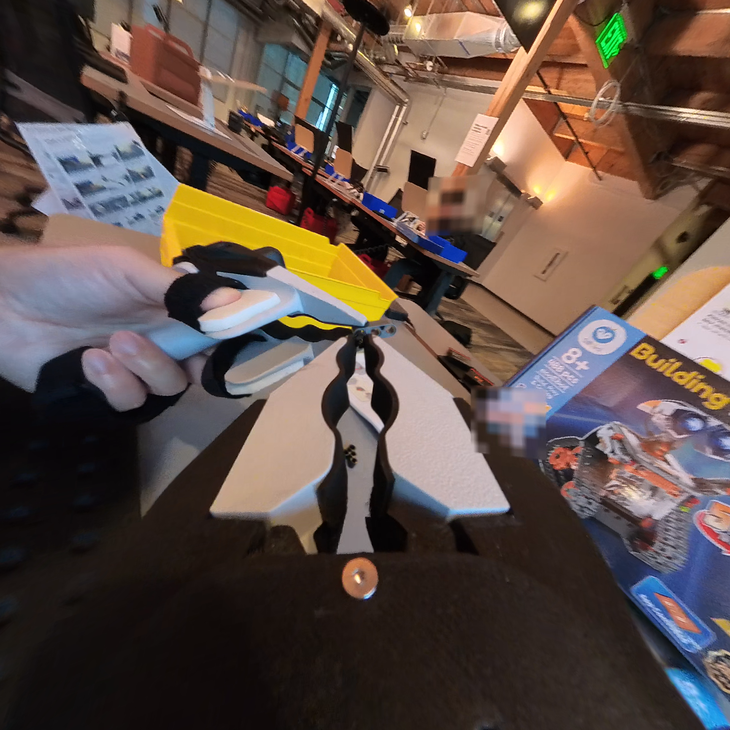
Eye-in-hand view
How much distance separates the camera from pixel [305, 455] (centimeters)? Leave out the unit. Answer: 7.6
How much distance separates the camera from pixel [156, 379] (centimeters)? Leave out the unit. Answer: 16.6
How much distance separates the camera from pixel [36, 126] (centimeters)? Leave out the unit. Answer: 93.5
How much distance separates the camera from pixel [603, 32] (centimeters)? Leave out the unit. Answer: 280.0
